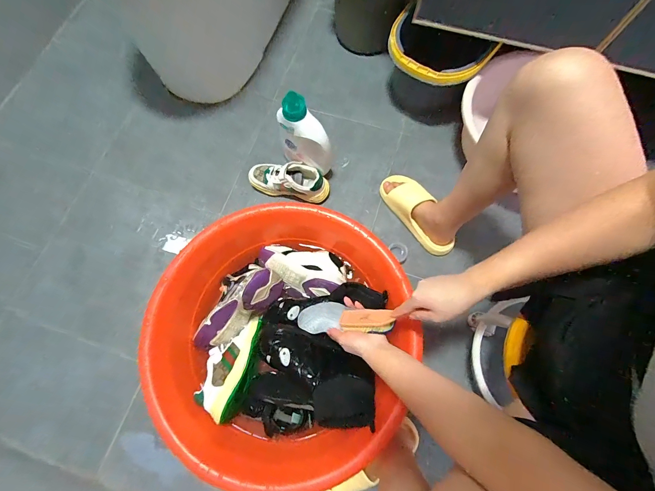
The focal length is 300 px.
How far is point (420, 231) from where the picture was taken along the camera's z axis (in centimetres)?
77.2

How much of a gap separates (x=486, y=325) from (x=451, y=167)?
431 millimetres

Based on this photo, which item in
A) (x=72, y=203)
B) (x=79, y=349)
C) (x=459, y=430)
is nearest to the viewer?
(x=459, y=430)

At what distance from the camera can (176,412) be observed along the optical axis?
1.728 feet

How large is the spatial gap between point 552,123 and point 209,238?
0.609m

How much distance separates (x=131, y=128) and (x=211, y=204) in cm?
35.7

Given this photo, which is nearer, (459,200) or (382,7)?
(459,200)

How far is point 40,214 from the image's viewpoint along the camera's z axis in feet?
2.623

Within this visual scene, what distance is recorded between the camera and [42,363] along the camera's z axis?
0.687m

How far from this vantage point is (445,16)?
64.8 cm

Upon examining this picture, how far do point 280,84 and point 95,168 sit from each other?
1.909 ft

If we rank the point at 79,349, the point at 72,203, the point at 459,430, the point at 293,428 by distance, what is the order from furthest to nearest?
the point at 72,203 > the point at 79,349 > the point at 293,428 > the point at 459,430

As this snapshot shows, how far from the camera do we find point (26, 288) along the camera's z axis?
0.741 m

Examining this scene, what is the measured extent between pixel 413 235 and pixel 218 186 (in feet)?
1.853

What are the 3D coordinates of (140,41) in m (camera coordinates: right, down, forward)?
(-0.468, -0.509, 0.751)

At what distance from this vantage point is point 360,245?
641 millimetres

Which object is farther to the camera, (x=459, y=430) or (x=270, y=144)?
(x=270, y=144)

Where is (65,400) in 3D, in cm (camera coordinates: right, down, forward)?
(-59.0, 34.8, 67.7)

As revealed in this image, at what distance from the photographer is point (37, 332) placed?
0.708m

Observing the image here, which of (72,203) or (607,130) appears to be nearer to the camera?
(607,130)

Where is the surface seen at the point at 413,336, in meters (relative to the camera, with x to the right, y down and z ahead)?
(0.158, 0.168, 0.553)

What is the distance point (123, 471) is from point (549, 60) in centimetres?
103.9

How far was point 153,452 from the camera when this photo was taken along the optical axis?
664mm
